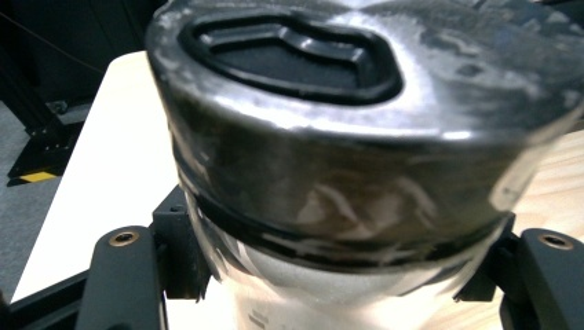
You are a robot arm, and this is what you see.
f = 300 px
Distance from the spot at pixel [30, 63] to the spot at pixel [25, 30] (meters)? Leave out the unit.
0.15

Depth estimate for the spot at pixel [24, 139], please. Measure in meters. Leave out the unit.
1.26

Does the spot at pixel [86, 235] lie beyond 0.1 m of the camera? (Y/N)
Y.

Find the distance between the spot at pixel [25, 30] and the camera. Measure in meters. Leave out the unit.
1.18

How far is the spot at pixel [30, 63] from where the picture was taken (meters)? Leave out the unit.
1.27

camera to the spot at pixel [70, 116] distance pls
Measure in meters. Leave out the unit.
1.39

